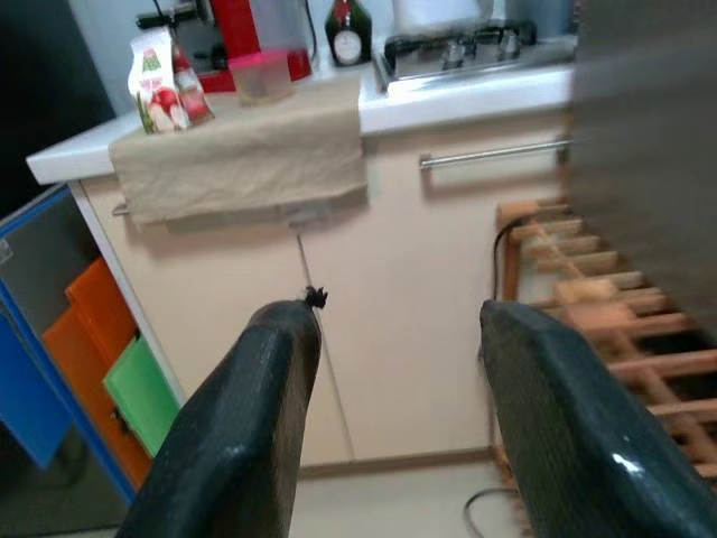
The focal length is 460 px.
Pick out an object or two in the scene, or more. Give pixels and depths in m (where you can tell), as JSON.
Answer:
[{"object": "pink-lidded tub", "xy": [260, 76], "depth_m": 0.676}, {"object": "counter cupboards", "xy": [426, 315]}, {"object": "small carton", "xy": [158, 84], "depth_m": 0.588}]

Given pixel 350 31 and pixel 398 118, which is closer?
pixel 398 118

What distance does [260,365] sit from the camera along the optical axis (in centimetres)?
6.8

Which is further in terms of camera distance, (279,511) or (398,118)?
(398,118)

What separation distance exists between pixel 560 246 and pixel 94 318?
0.72 m

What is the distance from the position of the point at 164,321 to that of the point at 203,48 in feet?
1.88

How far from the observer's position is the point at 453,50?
0.69m

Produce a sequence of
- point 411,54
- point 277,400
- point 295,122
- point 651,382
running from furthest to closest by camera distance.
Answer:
point 411,54
point 295,122
point 651,382
point 277,400

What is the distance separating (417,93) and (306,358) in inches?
22.68

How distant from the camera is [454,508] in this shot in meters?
0.90

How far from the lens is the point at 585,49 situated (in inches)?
18.56

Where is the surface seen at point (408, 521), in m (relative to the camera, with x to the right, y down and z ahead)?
(0.090, 0.489, 0.893)

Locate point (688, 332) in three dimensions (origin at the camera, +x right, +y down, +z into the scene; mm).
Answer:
(279, 52, 389)

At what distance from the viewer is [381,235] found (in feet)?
2.25

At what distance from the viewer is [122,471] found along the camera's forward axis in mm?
813

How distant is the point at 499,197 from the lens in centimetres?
65.3

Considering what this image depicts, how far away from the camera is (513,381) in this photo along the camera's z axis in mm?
83

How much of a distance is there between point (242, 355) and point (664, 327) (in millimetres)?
429
